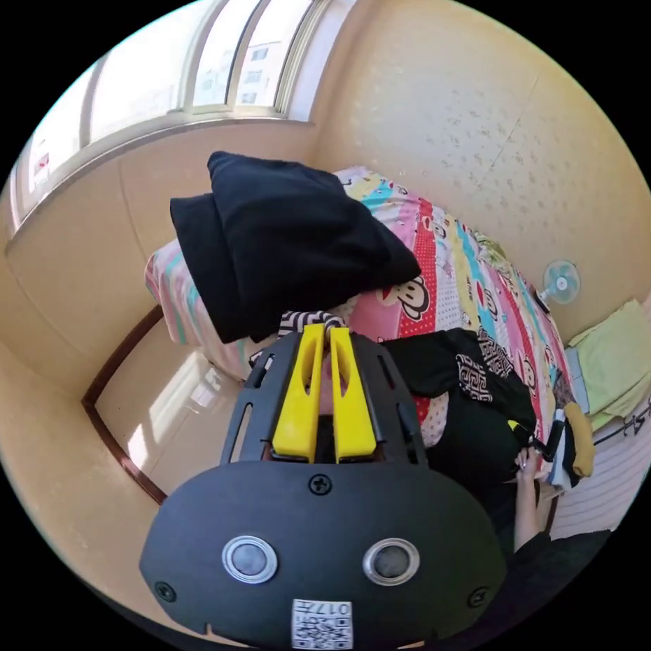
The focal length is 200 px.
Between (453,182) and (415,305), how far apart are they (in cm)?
138.8

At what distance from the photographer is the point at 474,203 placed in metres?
1.101

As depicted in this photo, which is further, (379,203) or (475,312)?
(379,203)

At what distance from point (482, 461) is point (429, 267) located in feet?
2.105

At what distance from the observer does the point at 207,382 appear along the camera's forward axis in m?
0.865

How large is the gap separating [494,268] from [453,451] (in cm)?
125.6

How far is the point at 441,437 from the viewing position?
1.081 feet

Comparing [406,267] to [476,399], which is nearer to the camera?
[476,399]

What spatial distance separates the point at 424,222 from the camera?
938mm

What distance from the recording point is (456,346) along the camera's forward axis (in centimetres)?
43.2

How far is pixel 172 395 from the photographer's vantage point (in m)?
0.784

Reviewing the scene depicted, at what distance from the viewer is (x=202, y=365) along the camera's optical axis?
0.901 m

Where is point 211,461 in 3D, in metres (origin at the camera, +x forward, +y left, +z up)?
(0.682, 0.523, -0.614)

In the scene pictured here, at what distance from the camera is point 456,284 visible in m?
0.661

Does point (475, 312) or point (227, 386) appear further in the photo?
point (227, 386)

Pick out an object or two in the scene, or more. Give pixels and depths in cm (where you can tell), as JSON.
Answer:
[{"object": "green cloth", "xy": [613, 352]}, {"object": "fan", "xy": [560, 283]}, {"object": "turtleneck", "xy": [474, 400], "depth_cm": 36.8}, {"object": "window", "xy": [166, 72]}, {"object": "bed", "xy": [446, 269], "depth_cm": 69.6}]

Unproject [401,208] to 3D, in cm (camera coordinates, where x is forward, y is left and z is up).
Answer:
(93.8, -41.6, 64.6)

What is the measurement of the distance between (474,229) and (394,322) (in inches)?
59.32
